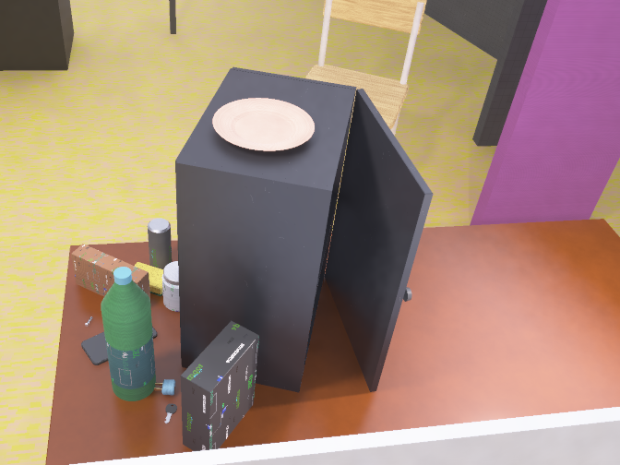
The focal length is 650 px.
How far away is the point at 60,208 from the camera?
8.817 feet

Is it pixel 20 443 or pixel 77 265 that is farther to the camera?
pixel 20 443

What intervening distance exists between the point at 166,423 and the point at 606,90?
205.4cm

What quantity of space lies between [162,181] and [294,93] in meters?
1.80

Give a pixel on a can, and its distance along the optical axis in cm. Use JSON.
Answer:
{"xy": [160, 243], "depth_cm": 148.2}

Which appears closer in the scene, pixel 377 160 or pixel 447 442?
pixel 447 442

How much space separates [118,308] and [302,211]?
1.212 feet

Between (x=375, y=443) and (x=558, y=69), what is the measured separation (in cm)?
193.5

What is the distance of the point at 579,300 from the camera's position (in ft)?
5.38

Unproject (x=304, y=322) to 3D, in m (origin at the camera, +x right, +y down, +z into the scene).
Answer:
(-0.010, 0.166, 1.194)

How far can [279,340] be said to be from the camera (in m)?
1.24

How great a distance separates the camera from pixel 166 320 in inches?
56.46

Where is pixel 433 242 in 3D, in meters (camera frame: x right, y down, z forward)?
(0.329, 0.026, 1.752)

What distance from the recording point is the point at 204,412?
1099 mm

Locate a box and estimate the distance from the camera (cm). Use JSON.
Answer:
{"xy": [219, 387], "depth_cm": 108.1}

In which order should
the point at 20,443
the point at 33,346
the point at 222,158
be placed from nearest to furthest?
1. the point at 222,158
2. the point at 20,443
3. the point at 33,346

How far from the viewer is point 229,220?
1.07 metres

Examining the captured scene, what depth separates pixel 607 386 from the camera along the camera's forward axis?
1.44 meters

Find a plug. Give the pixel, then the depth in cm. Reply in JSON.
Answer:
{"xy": [167, 387], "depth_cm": 127.0}

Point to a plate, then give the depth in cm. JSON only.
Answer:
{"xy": [263, 124], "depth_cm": 112.6}

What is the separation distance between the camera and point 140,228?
104.11 inches
